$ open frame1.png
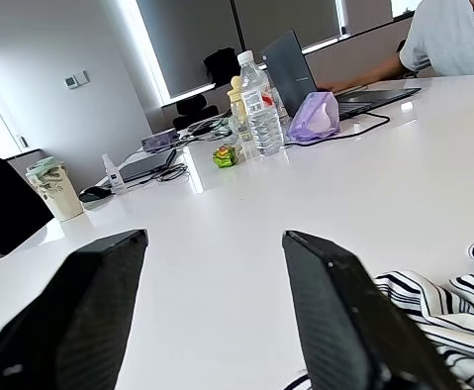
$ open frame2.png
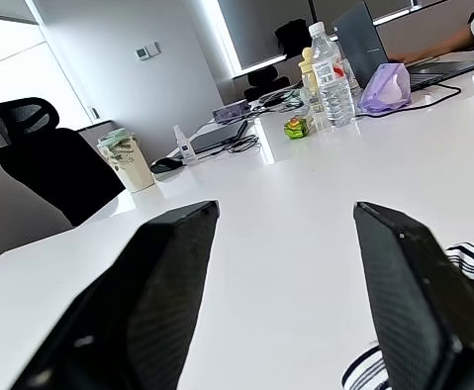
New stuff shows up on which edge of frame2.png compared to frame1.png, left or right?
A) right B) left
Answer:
B)
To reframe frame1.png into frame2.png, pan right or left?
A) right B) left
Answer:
B)
